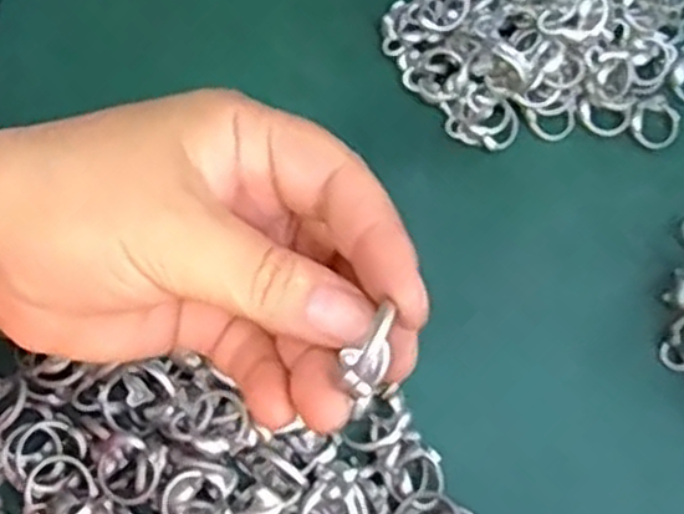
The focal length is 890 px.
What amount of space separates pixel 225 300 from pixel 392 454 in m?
0.116

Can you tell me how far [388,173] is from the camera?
34.1 cm

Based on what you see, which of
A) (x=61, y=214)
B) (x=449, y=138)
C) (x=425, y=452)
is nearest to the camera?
(x=61, y=214)

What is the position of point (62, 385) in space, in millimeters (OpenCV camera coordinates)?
(-93, 43, 289)

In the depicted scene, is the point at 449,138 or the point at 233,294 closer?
the point at 233,294

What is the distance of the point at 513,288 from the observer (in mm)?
346

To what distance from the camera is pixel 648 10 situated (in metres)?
0.365

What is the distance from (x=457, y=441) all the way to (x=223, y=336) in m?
0.119

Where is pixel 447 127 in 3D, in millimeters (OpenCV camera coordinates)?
(39, -50, 351)

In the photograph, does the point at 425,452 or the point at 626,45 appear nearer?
the point at 425,452

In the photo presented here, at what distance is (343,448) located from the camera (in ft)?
1.021

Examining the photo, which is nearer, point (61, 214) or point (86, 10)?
point (61, 214)

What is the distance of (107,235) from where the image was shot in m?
0.203

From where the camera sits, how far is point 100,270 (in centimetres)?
20.6

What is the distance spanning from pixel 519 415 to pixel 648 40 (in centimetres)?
15.5

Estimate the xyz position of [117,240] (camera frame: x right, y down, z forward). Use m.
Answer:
(-0.052, -0.004, 0.203)

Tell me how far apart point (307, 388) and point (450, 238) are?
0.475ft

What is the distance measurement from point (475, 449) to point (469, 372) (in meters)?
0.027

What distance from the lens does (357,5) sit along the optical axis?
36.4 centimetres

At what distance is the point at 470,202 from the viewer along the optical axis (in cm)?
35.0

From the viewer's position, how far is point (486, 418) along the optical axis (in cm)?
33.2

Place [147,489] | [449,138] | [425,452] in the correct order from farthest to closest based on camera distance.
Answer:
[449,138] > [425,452] > [147,489]

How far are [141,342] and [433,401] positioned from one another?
0.126m
